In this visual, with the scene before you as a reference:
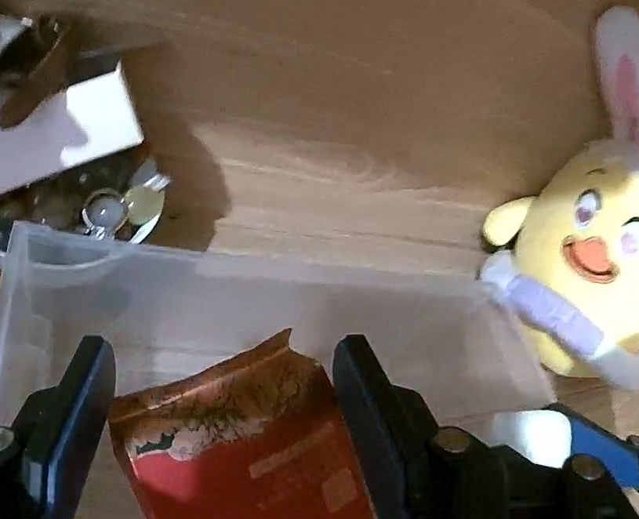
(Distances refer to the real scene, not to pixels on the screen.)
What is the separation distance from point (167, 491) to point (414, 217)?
319 mm

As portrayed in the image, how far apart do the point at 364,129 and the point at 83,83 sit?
18.9 centimetres

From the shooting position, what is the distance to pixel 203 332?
0.233 m

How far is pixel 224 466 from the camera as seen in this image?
104 mm

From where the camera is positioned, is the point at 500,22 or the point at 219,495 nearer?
the point at 219,495

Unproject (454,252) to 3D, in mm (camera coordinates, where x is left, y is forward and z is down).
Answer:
(-122, 422, -5)

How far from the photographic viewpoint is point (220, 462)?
0.341 feet

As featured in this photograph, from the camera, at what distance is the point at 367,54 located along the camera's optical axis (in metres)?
0.266

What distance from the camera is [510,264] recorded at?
1.199 ft

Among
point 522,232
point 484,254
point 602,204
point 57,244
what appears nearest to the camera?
point 57,244

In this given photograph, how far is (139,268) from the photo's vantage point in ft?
0.612

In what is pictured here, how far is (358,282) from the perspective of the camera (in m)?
0.232

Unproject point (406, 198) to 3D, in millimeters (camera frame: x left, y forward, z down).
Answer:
(-68, 368, -46)

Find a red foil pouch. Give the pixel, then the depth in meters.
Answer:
[274,518], 0.109 meters

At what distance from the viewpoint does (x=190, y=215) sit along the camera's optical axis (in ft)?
1.027

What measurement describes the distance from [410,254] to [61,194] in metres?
0.278

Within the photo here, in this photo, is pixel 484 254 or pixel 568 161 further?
pixel 484 254

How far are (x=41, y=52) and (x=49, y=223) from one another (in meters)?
0.076
